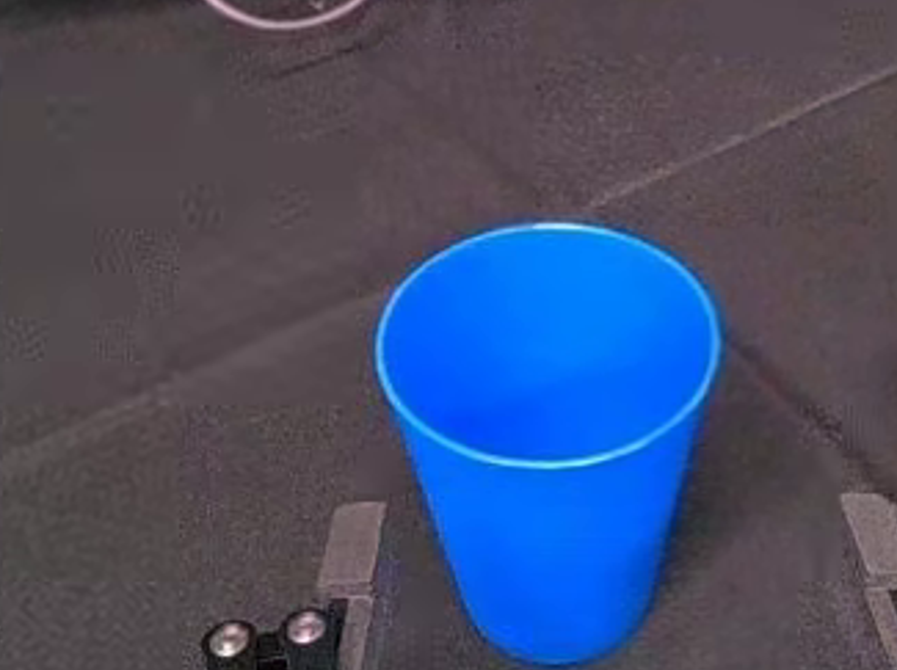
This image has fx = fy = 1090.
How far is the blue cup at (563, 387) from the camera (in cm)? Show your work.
Real size: about 8.8 cm
Edges: (504, 229), (646, 608)
Size in the image = sqrt((646 - 504)^2 + (608 - 229)^2) = 405 px
Depth = focal length * real size / size in the image = 1090 * 8.8 / 405 = 23.7 cm
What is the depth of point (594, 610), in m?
0.221
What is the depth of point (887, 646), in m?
0.152
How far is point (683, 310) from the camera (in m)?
0.214
